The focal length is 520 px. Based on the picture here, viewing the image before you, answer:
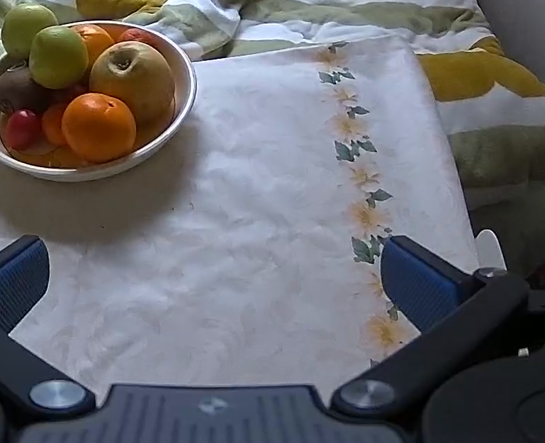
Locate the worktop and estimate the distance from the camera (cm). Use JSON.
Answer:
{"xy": [239, 220], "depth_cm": 39.6}

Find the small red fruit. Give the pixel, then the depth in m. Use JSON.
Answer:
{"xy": [23, 129], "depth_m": 0.387}

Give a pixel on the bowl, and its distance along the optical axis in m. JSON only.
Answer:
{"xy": [179, 106], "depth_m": 0.423}

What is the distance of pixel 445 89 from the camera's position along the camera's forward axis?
0.659m

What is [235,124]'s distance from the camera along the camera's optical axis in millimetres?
452

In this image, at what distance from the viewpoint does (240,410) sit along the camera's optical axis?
0.196 ft

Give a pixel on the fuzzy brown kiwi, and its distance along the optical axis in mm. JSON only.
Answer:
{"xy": [13, 88], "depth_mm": 394}

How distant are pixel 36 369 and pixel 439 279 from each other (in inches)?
3.17

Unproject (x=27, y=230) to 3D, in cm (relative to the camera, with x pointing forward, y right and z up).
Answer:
(36.6, -18.1, -1.2)

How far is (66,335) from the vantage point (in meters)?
0.326

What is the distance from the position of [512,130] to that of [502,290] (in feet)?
1.989

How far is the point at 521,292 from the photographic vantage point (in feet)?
0.289

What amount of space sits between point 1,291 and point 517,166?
25.53 inches

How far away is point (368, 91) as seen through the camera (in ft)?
1.610

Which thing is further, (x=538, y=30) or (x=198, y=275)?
(x=538, y=30)

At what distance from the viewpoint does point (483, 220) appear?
0.684 metres

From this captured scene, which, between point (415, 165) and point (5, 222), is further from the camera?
point (415, 165)

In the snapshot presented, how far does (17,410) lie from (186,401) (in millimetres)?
22

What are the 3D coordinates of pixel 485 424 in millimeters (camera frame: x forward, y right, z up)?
(56, 25, -25)

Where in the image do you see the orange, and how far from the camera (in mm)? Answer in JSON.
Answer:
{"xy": [99, 125], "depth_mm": 358}

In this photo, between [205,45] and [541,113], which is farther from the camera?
[205,45]

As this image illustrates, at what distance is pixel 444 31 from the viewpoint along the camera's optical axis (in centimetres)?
87.0
